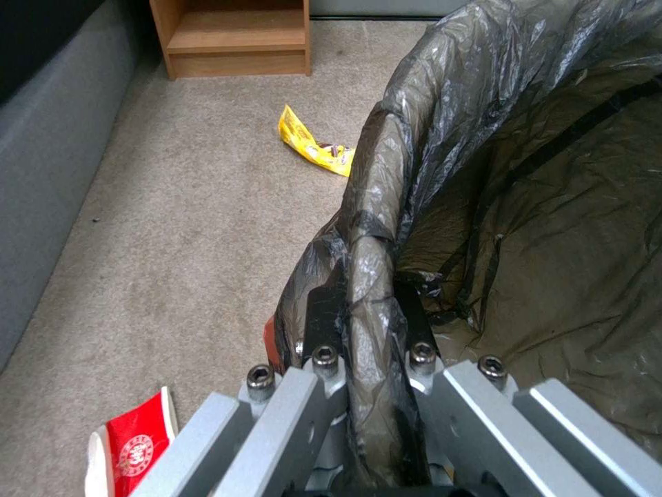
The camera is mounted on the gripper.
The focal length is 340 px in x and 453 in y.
Estimate how far from the lens the yellow wrapper at [315, 143] is. In cm, please. 68.2cm
camera distance: the point at [173, 317] less than the point at [85, 35]? yes
Is the point at [547, 406] in front of the point at [55, 47], as seen from the camera? yes
How much farther off is the point at [125, 184] than the point at [635, 41] in cm? 49.5cm
The point at [232, 416] — depth in cm? 8.5cm
What's the 3D distance the yellow wrapper at [315, 143] to the point at [232, 416] in cm? 62.7cm
Please give distance of the point at [547, 406] from the point at [85, 35]. In cm, please. 84.0cm
